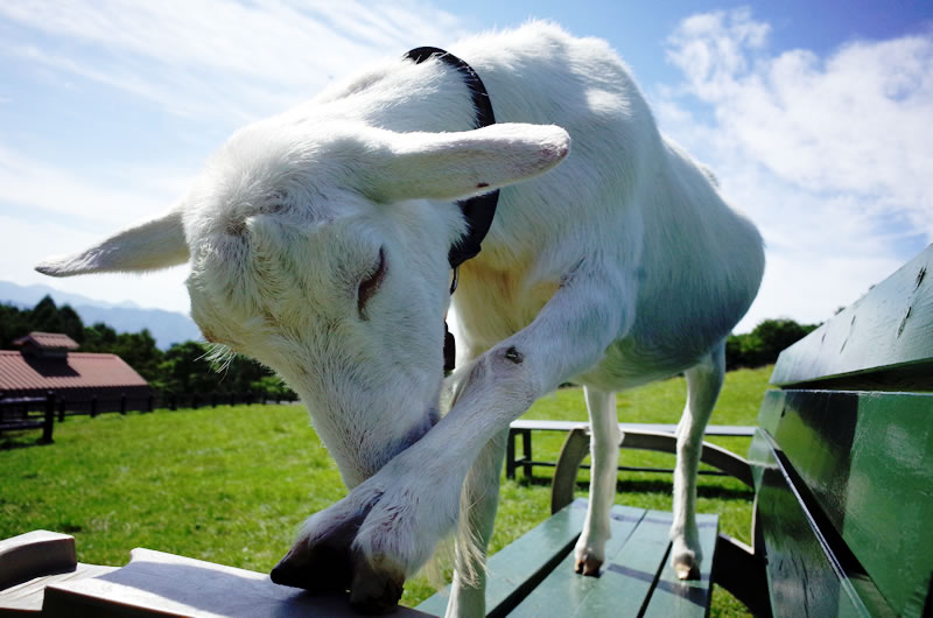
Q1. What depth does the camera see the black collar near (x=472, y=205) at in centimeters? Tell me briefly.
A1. The estimated depth of the black collar near (x=472, y=205) from the camera is 70 centimeters.

